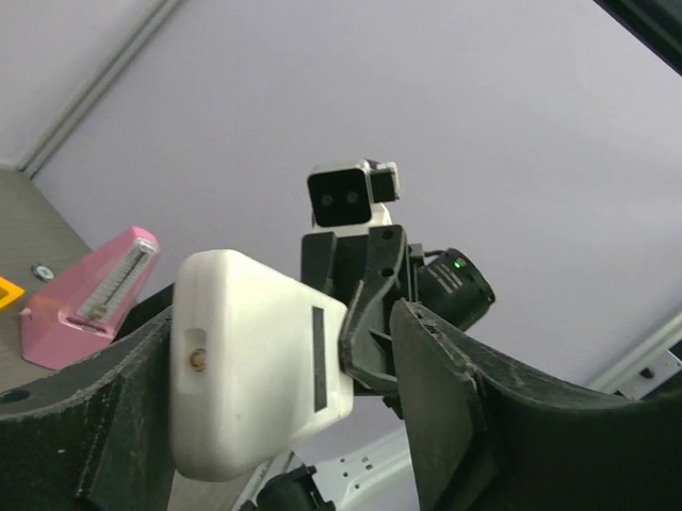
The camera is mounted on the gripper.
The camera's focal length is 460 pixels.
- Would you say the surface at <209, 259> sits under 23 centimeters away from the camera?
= Yes.
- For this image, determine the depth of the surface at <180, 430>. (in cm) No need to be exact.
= 10
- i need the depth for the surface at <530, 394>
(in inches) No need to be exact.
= 3
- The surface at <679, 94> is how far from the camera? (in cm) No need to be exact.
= 77
